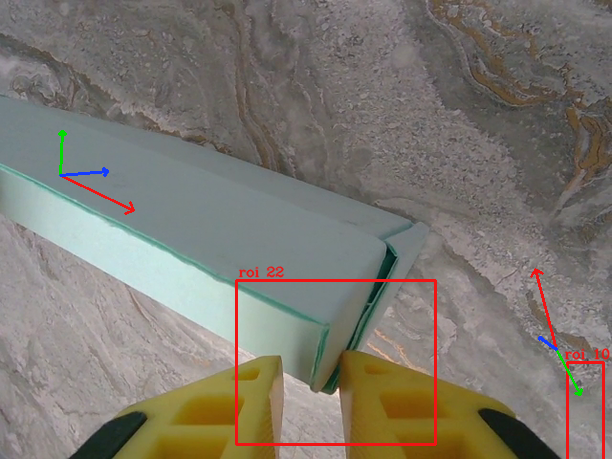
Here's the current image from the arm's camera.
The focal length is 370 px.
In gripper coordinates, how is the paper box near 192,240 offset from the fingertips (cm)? Expressed in the hand's own frame, the displacement to the paper box near 192,240 is 3.3 cm left, 2.5 cm up and 2.3 cm forward.
